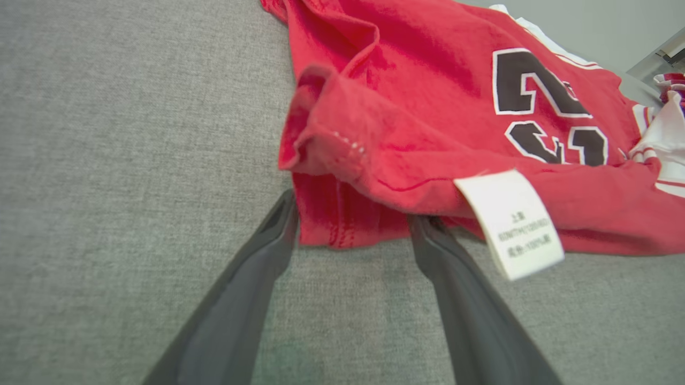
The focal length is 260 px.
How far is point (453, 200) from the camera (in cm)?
8.4
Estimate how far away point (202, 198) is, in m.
0.103
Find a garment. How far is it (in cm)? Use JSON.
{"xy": [439, 99], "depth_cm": 16.9}
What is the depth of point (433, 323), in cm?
10.9
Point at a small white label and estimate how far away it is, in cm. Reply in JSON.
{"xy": [522, 237], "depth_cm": 7.2}
